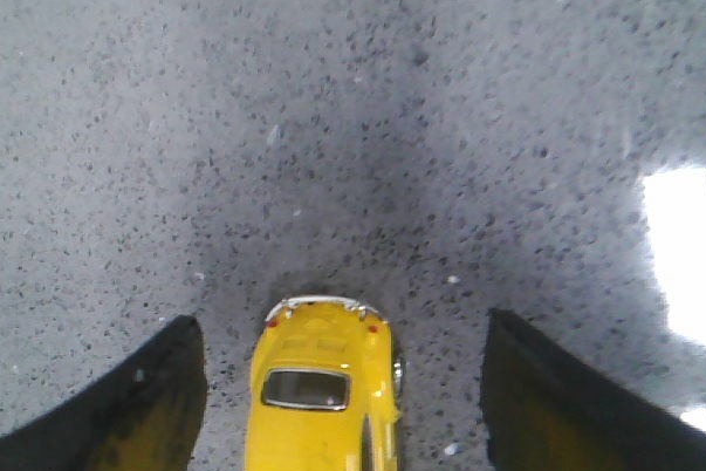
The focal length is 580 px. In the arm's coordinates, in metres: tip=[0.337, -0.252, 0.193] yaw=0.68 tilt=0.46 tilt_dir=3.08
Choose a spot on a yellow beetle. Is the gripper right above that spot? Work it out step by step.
Yellow beetle: at (326, 362)
Spot straight below the gripper: (400, 319)
Gap right in the image ≈ -0.016 m
Gap up in the image ≈ -0.008 m
Image right, in the arm's axes = (cos(yaw), sin(yaw)) = (cos(0.68), sin(0.68)) = (0.778, 0.629)
Image up, in the arm's axes = (-sin(yaw), cos(yaw)) = (-0.629, 0.778)
Move = gap right · image right + gap up · image up = -0.016 · (0.778, 0.629) + (-0.008) · (-0.629, 0.778) = (-0.007, -0.016) m
Goal = tip + move = (0.337, -0.252) + (-0.007, -0.016) = (0.330, -0.268) m
Distance to move = √((-0.007)² + (-0.016)²) = 0.017 m
Lined up (within 0.02 m)? 0.017 < 0.02, so yes
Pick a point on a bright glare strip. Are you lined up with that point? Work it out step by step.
Bright glare strip: at (679, 195)
Spot straight below the gripper: (400, 319)
Gap right in the image ≈ 0.072 m
Gap up in the image ≈ 0.042 m
Image right, in the arm's axes = (cos(yaw), sin(yaw)) = (cos(0.68), sin(0.68)) = (0.778, 0.629)
Image up, in the arm's axes = (-sin(yaw), cos(yaw)) = (-0.629, 0.778)
Move = gap right · image right + gap up · image up = 0.072 · (0.778, 0.629) + 0.042 · (-0.629, 0.778) = (0.030, 0.078) m
Goal = tip + move = (0.337, -0.252) + (0.030, 0.078) = (0.367, -0.174) m
Distance to move = √(0.030² + 0.078²) = 0.084 m
Lined up (within 0.02 m)? 0.084 ≥ 0.02, so no
